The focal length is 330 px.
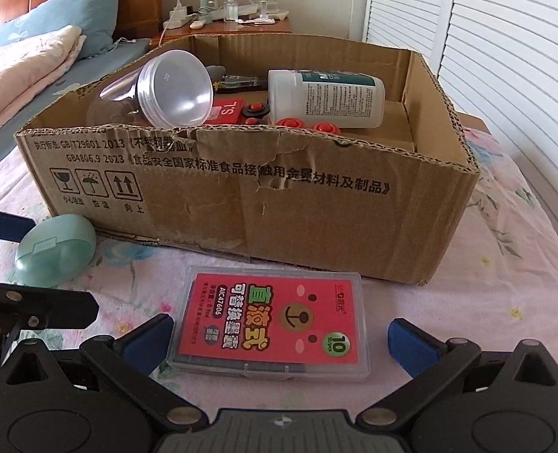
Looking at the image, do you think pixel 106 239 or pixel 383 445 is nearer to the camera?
pixel 383 445

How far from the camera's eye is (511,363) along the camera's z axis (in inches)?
2.54

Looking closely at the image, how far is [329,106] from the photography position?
22.5 centimetres

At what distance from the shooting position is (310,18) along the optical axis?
4.016 feet

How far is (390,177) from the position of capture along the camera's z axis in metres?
0.122

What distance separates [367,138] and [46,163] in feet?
0.726

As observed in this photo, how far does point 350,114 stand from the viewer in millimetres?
230

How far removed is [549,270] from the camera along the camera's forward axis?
0.551 ft

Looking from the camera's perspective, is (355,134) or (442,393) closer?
(442,393)

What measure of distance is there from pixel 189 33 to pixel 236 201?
1.037 metres

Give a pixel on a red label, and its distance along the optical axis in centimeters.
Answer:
[272, 326], 14.2 centimeters

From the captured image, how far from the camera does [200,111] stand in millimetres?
197

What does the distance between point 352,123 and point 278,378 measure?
184 mm

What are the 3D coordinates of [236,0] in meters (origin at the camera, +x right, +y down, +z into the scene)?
(-0.181, -0.949, 1.142)

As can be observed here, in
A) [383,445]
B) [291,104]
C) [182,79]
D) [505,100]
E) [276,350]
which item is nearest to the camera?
[383,445]

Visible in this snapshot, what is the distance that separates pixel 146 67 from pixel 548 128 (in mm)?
457

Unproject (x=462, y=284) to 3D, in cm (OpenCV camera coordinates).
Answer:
(10.4, 3.2, 16.6)

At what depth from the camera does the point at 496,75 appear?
413mm
